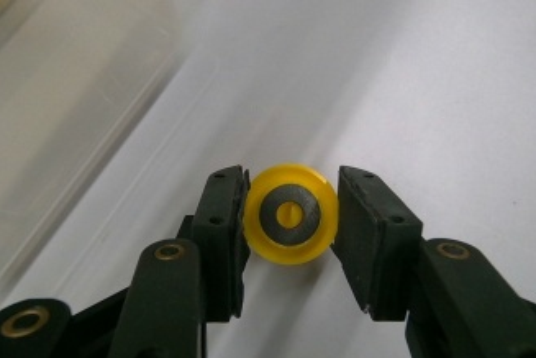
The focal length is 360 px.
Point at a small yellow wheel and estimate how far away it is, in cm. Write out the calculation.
Location: (289, 215)
Edge pixels: (290, 165), (290, 263)
Apparent size = 263 - 165 = 98 px
True size ≈ 2.7 cm
Distance = focal length · true size / apparent size = 360 · 2.7 / 98 = 9.9 cm
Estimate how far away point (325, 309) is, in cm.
11.8
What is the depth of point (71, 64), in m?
0.139
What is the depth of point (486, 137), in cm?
13.3
